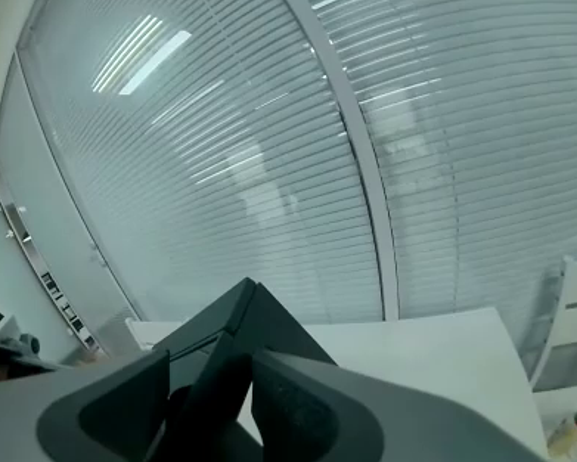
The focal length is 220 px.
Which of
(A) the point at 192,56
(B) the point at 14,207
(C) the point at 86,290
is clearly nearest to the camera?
(A) the point at 192,56

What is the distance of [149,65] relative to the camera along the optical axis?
1.426 ft

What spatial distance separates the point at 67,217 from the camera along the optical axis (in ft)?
2.447

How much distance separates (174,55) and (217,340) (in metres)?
0.625

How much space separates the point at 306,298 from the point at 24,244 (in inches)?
119.08

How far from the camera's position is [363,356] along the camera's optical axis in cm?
46.5

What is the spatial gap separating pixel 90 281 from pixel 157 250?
0.704 m

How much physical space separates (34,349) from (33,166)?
1.322 metres

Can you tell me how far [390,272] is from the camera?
0.496m

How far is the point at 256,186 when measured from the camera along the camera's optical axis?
527 mm

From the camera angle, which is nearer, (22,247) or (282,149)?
(282,149)

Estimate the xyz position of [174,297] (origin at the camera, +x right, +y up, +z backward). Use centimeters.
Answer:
(-42.8, -25.9, -75.5)

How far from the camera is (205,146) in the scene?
508 mm

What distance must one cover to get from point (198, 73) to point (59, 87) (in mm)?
668

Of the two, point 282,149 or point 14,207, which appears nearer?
point 282,149

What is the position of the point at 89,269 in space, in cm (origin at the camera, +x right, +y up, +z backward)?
(-103.7, -19.7, -85.6)

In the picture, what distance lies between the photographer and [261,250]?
1.939 ft

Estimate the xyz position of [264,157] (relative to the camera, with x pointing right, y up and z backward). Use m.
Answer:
(-0.048, 0.166, -0.495)

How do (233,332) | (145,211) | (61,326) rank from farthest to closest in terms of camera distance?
(61,326) > (145,211) > (233,332)

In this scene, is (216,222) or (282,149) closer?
(282,149)

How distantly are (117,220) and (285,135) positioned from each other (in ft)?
2.241

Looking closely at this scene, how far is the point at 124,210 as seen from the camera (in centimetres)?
64.5

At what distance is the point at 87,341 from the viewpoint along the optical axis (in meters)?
1.828
